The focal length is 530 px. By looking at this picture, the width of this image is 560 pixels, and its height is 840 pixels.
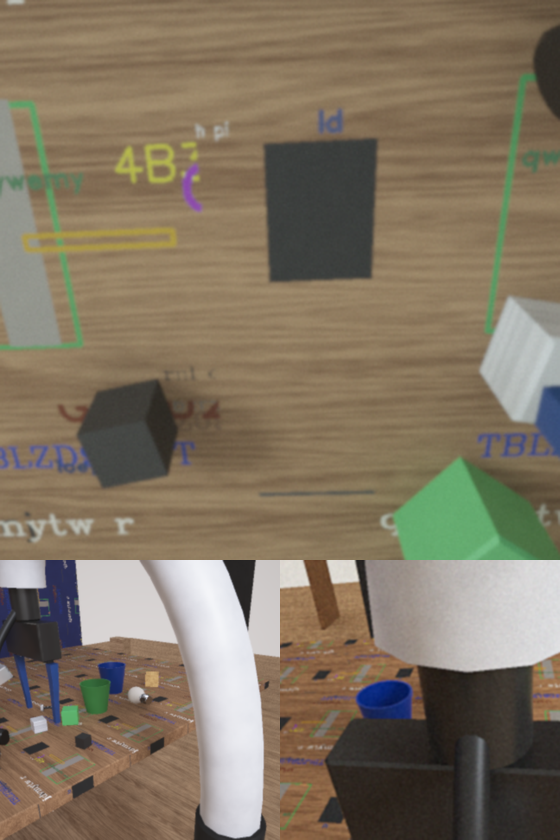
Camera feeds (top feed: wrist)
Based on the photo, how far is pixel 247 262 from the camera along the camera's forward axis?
0.557 ft

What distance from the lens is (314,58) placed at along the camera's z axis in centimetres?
14.6

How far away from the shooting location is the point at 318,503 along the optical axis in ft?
0.697

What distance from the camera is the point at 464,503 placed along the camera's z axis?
18.9 cm

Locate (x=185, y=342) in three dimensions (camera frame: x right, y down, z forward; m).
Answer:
(-0.033, 0.021, 0.181)

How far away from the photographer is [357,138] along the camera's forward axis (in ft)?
0.510

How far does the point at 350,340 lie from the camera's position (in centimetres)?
18.3

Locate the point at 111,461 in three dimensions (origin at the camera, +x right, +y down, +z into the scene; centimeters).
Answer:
(-5.5, 5.9, 17.1)

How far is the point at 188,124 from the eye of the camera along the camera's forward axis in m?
0.152

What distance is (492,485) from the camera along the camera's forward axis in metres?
0.200

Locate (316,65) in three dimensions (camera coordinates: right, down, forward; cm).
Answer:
(1.0, -5.9, 14.7)

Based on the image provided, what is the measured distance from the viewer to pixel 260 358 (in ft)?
0.606
